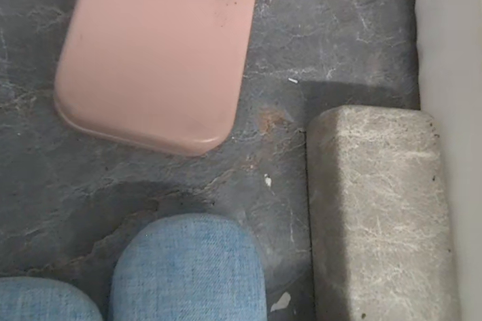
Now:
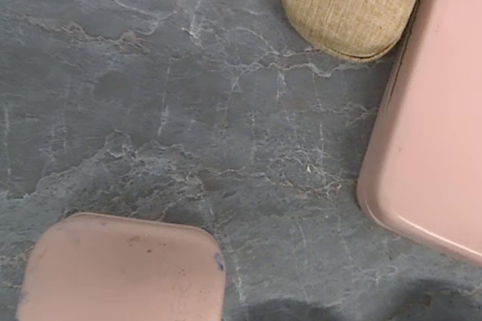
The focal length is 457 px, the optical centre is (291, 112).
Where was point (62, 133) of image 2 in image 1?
out of view
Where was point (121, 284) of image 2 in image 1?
out of view
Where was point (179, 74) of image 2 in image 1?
out of view
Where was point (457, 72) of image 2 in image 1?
out of view
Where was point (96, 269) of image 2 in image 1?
out of view
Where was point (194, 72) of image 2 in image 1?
out of view
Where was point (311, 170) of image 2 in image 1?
out of view
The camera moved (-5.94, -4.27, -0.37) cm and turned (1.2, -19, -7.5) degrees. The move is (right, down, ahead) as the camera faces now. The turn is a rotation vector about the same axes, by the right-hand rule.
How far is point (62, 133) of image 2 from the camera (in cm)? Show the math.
Match in image 1: out of view, so can't triangulate
Estimated depth: about 19.1 cm
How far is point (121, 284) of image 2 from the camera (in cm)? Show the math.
Match in image 1: out of view, so can't triangulate
Estimated depth: about 16.0 cm
